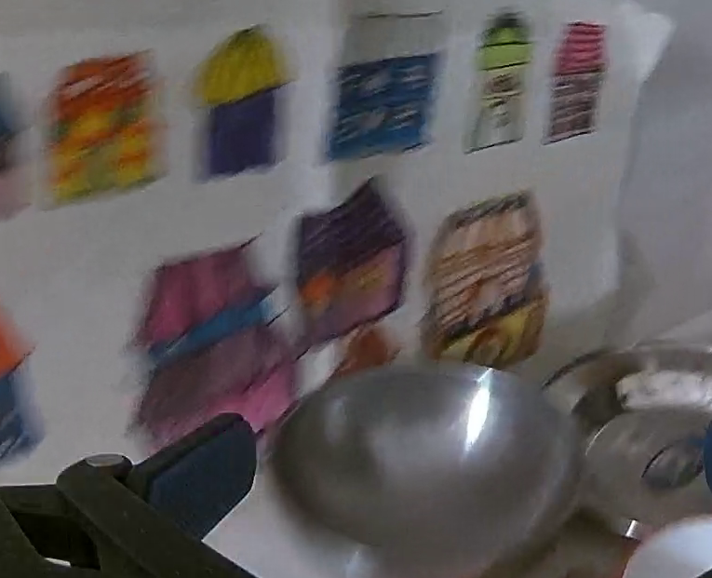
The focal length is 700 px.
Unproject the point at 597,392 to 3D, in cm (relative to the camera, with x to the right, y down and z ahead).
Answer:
(13.1, 5.8, 36.4)

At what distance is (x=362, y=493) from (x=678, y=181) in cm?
29.6

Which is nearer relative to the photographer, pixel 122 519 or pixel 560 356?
pixel 122 519

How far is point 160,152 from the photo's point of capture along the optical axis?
0.814ft

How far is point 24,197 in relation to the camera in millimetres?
228

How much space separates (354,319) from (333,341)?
1.4 centimetres

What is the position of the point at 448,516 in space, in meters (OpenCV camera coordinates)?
(0.034, 0.090, 0.263)

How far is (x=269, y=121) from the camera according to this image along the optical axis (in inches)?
10.44

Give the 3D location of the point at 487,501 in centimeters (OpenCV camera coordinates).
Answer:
(5.0, 8.5, 26.7)

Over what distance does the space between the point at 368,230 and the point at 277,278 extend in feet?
0.152

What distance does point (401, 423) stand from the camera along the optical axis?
1.002ft

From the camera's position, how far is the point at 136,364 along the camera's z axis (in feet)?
0.894

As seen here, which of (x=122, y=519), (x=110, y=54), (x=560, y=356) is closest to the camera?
(x=122, y=519)

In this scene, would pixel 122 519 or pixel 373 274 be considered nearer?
pixel 122 519

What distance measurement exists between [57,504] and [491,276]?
292 millimetres

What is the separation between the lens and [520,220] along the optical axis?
0.355 meters

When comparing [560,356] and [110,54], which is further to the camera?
[560,356]

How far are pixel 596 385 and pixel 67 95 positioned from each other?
0.299 meters

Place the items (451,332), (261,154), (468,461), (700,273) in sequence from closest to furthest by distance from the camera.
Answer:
(261,154)
(468,461)
(451,332)
(700,273)

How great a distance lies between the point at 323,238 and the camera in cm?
29.5

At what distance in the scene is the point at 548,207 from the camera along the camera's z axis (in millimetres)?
362

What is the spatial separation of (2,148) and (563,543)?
276mm

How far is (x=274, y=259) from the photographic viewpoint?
11.36 inches
